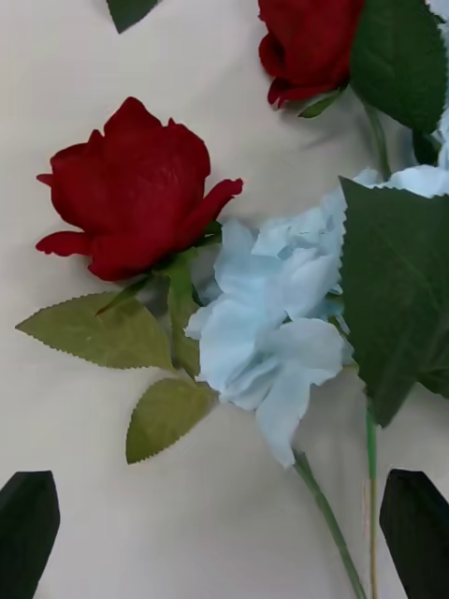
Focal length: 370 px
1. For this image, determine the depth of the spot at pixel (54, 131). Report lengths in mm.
202 millimeters
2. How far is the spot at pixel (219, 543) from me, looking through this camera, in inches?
8 inches
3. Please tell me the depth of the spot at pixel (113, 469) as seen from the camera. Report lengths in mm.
191 millimeters
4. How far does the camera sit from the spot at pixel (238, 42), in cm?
22 centimeters
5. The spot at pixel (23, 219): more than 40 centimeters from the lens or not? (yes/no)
No
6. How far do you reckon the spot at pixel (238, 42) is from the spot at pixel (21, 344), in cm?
22 centimeters
